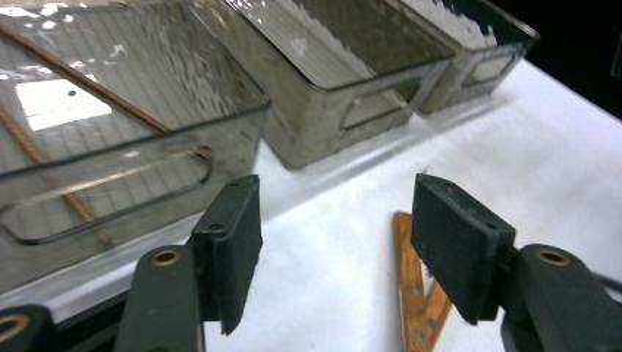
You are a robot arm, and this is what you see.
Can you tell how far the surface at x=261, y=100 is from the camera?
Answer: 0.167 m
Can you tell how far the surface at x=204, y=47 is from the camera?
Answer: 0.201 m
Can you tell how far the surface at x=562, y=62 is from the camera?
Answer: 0.608 m
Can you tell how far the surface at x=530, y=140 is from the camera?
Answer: 0.351 m
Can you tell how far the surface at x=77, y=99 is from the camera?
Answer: 0.226 m
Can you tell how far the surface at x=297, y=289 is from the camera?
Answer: 0.182 m
